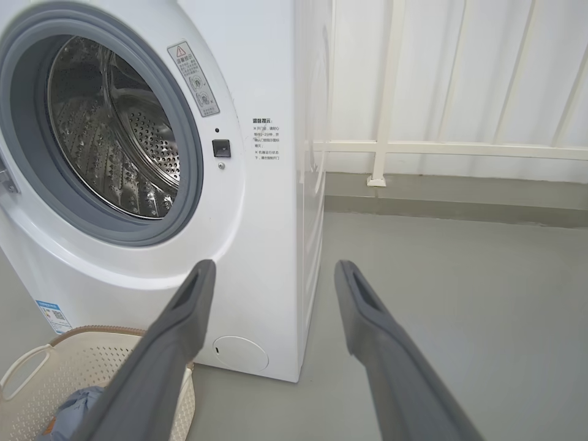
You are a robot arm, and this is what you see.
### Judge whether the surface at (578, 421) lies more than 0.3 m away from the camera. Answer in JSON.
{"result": true}

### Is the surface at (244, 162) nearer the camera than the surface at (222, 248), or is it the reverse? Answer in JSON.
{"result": "surface at (244, 162)"}

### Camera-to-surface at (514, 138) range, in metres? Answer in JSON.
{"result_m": 1.022}

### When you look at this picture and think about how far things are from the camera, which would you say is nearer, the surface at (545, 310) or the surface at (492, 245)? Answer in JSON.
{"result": "surface at (545, 310)"}

